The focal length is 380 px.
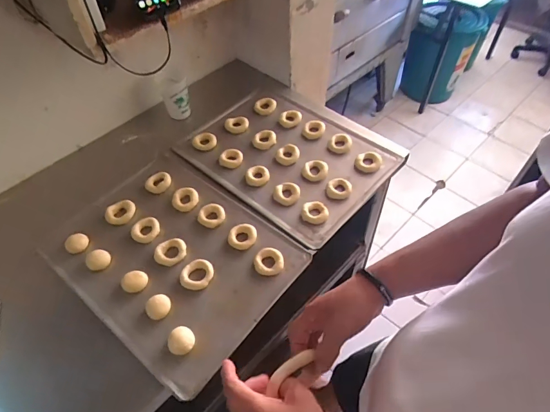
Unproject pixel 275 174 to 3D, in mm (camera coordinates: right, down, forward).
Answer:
(2, -71, 848)

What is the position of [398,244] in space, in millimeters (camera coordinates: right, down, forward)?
(648, 200, 1991)

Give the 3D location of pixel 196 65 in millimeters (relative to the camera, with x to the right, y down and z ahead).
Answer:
(-241, -433, 1171)

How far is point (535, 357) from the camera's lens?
0.24 metres

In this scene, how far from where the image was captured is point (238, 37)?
40.81 inches

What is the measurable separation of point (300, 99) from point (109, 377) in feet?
2.48

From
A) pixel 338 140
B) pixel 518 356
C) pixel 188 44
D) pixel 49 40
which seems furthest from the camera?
pixel 188 44

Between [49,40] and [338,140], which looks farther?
[338,140]

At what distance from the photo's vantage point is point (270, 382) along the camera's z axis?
1.560 feet

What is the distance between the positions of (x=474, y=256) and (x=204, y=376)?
43.2cm

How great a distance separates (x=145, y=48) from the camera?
751 millimetres

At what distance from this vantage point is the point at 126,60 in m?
0.79

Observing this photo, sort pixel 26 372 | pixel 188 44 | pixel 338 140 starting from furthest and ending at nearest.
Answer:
1. pixel 188 44
2. pixel 338 140
3. pixel 26 372

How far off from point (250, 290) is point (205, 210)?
7.94 inches

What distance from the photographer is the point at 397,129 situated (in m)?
2.47

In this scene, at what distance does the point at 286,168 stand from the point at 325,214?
0.15 metres

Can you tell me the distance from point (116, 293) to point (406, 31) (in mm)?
2298

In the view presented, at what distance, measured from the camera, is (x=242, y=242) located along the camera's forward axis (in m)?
0.74

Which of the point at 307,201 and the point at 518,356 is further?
the point at 307,201

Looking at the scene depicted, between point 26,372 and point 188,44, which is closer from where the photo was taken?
point 26,372

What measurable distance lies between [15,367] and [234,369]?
0.40 m

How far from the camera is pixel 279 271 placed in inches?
27.42

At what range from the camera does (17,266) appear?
87.1 cm
